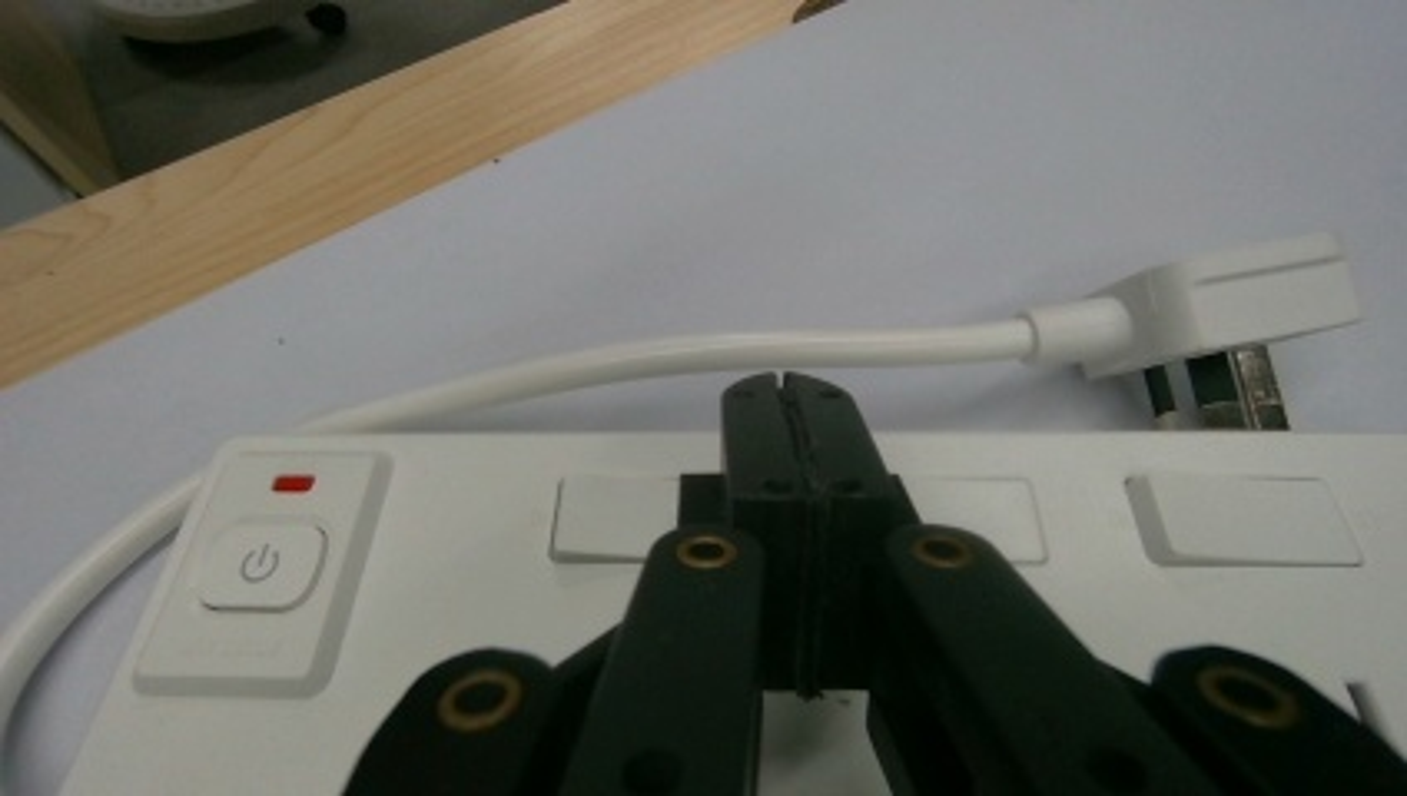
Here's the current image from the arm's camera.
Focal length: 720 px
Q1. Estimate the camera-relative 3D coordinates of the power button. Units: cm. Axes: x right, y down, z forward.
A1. (-6.6, 2.4, 10.9)

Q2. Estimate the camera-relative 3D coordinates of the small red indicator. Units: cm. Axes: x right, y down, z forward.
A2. (-6.6, 1.4, 11.6)

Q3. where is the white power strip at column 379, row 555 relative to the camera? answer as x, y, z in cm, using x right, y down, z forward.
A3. (-5.0, 2.4, 11.1)

